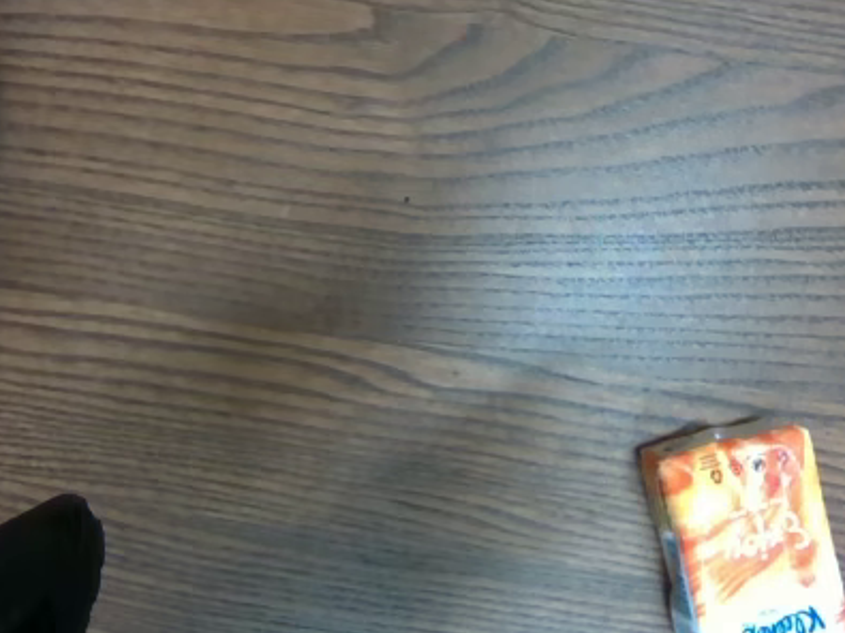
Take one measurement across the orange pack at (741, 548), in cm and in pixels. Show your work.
Actual span: about 5.2 cm
Endpoints: (668, 564), (829, 531)
Span in pixels = sqrt((829 - 668)^2 + (564 - 531)^2) = 164 px
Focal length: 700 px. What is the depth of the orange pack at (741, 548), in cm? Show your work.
Distance from the camera = focal length * actual span / span in pixels = 700 * 5.2 / 164 = 22.2 cm
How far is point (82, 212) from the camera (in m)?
0.252
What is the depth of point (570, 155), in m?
0.254
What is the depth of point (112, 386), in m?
0.250
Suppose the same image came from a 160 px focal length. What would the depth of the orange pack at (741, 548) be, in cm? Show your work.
Distance from the camera = focal length * actual span / span in pixels = 160 * 5.2 / 164 = 5.1 cm
